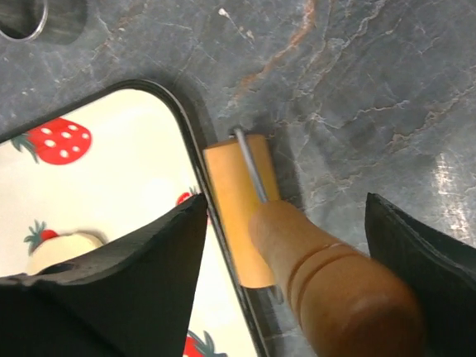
Query: Is the gap between the fingertips and the roller at pixel (353, 303) smaller than 10 centimetres? Write 1 for yes and 0 for no.
Result: 1
